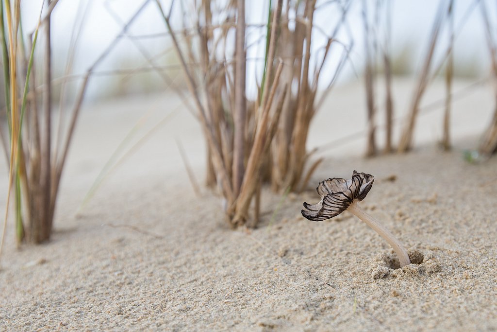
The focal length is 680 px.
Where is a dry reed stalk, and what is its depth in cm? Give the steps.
Location: (257, 154)
Edge pixels: (237, 225), (282, 62)
Span in the image = sqrt((282 - 237)^2 + (225 - 62)^2) = 169 px
True span: about 12.2 cm
Distance from the camera = focal length * true span / span in the image = 680 * 12.2 / 169 = 49.1 cm
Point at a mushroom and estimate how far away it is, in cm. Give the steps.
Location: (349, 202)
Edge pixels: (319, 183), (410, 260)
Span in the image = sqrt((410 - 319)^2 + (260 - 183)^2) = 119 px
True span: about 6.6 cm
Distance from the camera = focal length * true span / span in the image = 680 * 6.6 / 119 = 37.7 cm
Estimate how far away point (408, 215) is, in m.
0.490
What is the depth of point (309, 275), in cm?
43.0
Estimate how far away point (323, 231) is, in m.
0.487
